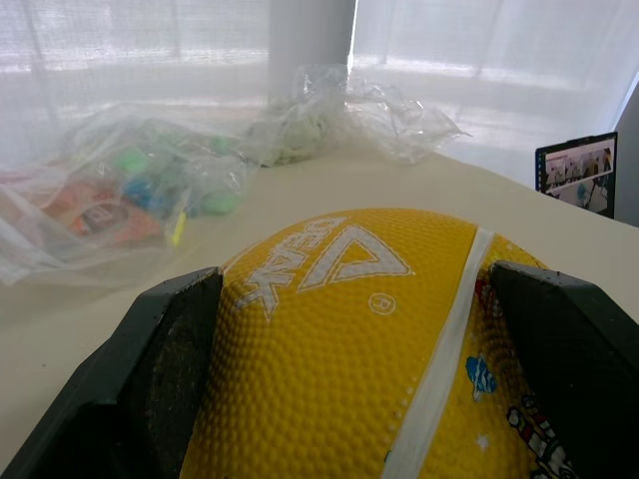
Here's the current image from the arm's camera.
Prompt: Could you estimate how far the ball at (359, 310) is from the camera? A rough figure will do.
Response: About 9 centimetres

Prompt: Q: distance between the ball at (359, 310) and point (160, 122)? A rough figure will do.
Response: About 61 centimetres

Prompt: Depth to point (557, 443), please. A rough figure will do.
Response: About 7 centimetres

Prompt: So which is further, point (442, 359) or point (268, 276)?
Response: Point (268, 276)

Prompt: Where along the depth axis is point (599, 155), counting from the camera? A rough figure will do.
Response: About 83 centimetres

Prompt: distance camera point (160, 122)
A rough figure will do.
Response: About 60 centimetres

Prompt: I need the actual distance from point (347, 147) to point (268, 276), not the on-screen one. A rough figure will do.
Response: About 54 centimetres

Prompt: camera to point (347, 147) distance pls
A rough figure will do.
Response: About 61 centimetres

